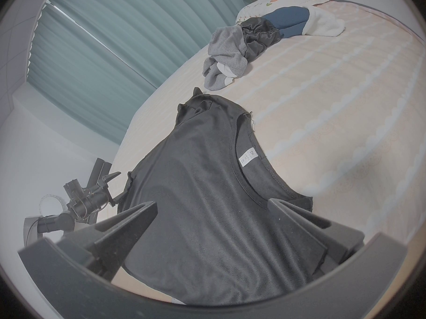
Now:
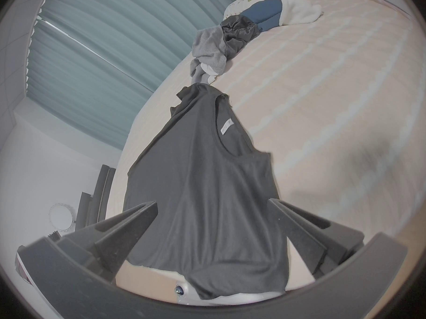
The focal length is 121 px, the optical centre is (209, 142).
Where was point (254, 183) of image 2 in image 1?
hidden
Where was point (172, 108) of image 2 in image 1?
[179, 106]
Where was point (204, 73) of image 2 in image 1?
[220, 74]
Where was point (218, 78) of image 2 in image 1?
[237, 81]
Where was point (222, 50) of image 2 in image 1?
[242, 52]
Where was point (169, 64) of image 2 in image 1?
[175, 61]
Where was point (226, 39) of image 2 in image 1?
[247, 41]
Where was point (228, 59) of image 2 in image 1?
[248, 62]
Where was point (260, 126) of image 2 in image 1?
[291, 141]
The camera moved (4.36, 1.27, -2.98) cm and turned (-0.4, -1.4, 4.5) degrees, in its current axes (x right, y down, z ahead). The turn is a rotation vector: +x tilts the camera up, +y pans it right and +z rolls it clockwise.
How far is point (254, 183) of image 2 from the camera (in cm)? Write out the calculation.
In image 1: hidden, so can't triangulate
Depth ≈ 15.0 cm
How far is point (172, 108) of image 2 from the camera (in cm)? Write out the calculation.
In image 1: (179, 106)
Lens distortion: small
Corrected for the turn = (179, 106) rotated by (0.4, 1.4, -4.5) degrees = (179, 108)
Parallax in x = 179 − 172 = 7 px, too small to triangulate
Depth ≈ 42.9 cm
